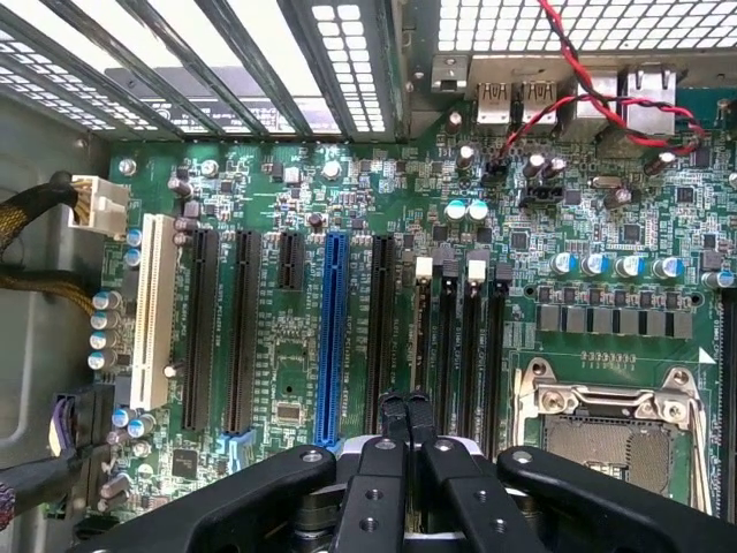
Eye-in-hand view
Calculate the distance from the open processor socket at 609,445 to the surface at 407,139. Roughly is fine. Answer: 154 millimetres
Can you measure the surface at 31,243 to the surface at 576,37? Roughly is fine. Answer: 220 millimetres
